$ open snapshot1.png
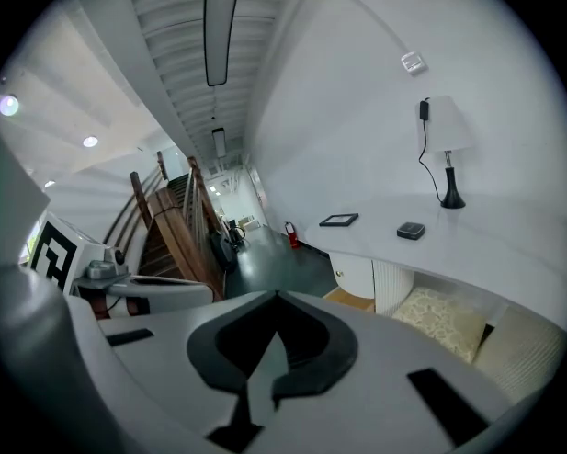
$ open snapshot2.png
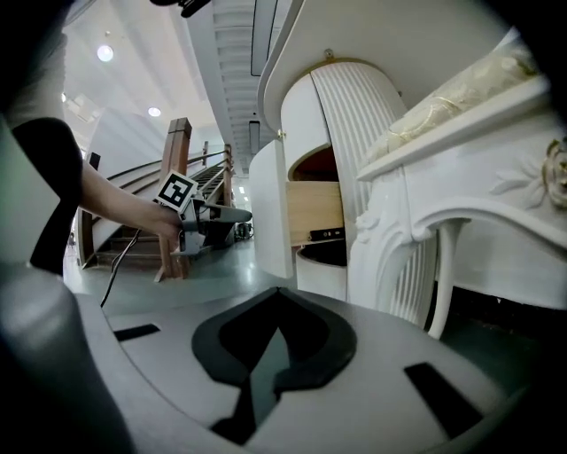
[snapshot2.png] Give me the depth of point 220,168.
8.9 feet
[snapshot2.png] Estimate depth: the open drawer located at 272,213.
0.7 feet
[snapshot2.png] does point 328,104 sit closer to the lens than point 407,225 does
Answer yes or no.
No
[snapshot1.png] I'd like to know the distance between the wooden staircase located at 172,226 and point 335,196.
4.2 feet
